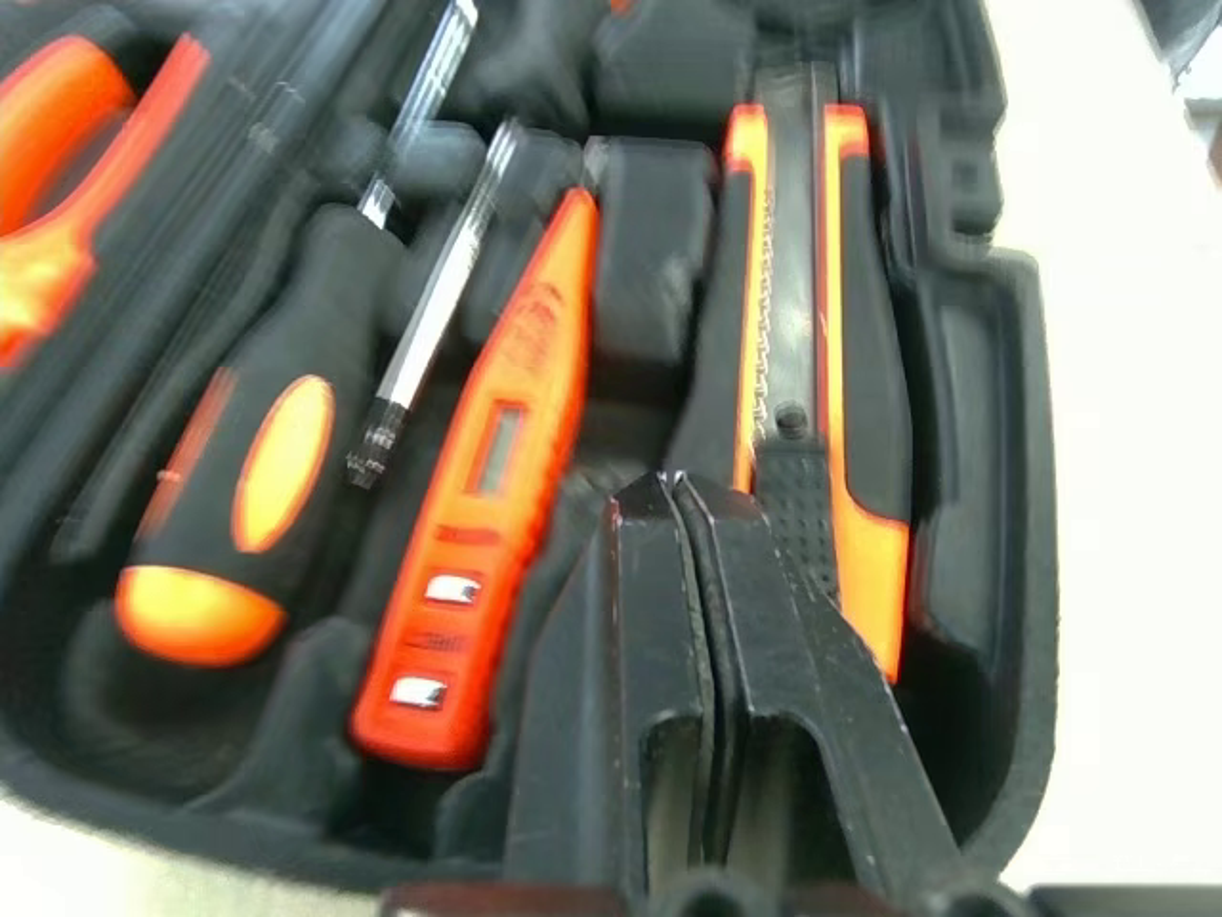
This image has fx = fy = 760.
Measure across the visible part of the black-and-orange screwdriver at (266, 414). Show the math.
Actual size ≈ 2.5 cm
Edges: (209, 389), (346, 449)
Size in the image = √((346 - 209)² + (449 - 389)²) = 150 px
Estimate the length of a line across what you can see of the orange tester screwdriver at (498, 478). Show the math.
Actual size ≈ 1.8 cm
Edges: (439, 460), (552, 496)
Size in the image = √((552 - 439)² + (496 - 460)²) = 119 px
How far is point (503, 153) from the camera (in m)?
0.152
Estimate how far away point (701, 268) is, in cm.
13.5
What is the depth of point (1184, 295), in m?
0.153
